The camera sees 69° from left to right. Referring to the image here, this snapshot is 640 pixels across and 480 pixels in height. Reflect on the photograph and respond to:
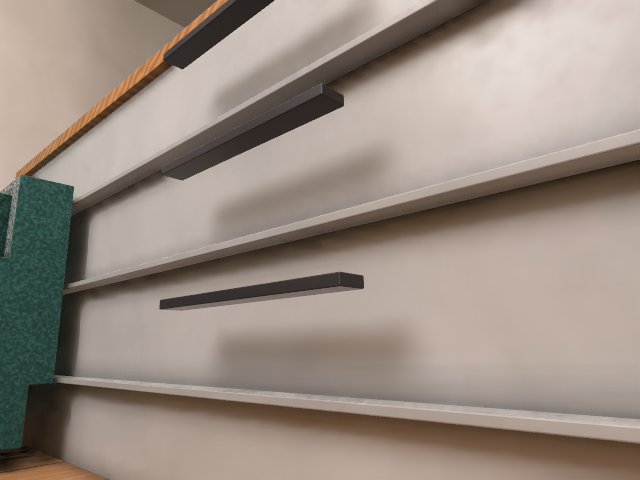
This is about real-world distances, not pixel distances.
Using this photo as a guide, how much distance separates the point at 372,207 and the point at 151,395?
60.3 cm

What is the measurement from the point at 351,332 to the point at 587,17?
1.344 feet

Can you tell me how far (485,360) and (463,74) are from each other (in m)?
0.31

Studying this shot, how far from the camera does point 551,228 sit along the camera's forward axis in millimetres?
435

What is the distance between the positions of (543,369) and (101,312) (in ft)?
3.17

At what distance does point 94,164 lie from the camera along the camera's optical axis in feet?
4.13

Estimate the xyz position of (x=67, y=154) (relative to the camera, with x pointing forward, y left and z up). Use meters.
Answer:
(1.425, 0.767, 0.260)

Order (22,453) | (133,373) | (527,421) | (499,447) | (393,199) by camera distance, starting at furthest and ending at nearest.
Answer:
(22,453) → (133,373) → (393,199) → (499,447) → (527,421)

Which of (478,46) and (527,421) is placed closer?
(527,421)

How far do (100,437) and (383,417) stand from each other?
740mm

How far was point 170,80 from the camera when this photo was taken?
102.3 centimetres

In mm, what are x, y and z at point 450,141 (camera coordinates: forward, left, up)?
(522, -145, 110)

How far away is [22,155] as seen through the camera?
82.70 inches

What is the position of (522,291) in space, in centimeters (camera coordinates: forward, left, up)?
(44.4, -19.2, -4.9)

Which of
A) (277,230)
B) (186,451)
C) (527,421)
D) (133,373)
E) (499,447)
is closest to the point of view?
(527,421)

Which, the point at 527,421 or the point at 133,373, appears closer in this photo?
the point at 527,421

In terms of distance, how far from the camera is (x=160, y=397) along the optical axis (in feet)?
2.80

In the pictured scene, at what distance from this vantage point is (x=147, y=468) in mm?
845

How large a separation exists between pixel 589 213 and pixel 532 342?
126 mm

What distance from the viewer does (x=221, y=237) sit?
2.619ft

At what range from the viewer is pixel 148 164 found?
0.96 metres

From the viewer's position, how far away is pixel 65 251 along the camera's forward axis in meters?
1.15

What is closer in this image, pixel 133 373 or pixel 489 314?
pixel 489 314
